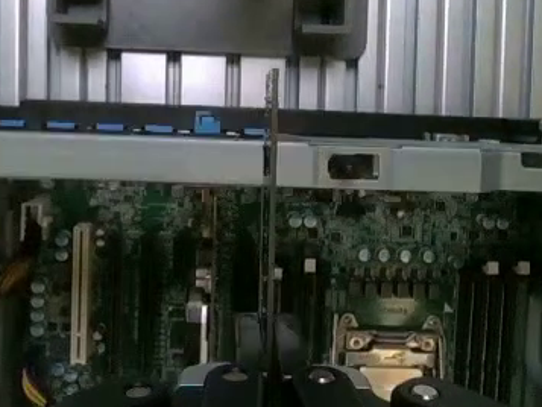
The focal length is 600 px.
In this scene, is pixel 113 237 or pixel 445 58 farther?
pixel 445 58

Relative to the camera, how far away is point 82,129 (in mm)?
362

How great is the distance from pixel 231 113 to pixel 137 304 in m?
0.14

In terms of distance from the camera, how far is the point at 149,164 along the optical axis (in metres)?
0.22

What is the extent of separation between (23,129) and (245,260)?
0.533ft

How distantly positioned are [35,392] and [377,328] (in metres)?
0.21

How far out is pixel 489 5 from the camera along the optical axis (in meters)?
0.40

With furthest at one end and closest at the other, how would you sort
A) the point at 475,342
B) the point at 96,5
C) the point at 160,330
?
the point at 475,342, the point at 160,330, the point at 96,5

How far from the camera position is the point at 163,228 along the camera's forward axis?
0.38 m

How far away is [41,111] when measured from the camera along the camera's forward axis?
1.187ft

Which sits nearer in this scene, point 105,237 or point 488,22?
point 105,237

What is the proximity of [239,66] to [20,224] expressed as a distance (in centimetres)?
17.1

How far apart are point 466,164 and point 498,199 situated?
0.592 ft

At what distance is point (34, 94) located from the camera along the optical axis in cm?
37.3

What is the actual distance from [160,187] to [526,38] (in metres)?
0.27

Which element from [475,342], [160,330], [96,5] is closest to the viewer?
[96,5]

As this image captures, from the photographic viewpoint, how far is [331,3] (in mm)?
363

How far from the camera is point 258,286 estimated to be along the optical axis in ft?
1.27

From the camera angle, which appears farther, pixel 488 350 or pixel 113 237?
pixel 488 350

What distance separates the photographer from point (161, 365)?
388mm

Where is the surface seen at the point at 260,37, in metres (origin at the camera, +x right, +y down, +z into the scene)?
(-0.007, -0.109, 0.384)

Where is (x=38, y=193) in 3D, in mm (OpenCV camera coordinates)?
(-146, -6, 365)

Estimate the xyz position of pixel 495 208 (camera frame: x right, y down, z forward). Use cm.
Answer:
(14.5, 0.3, 40.2)
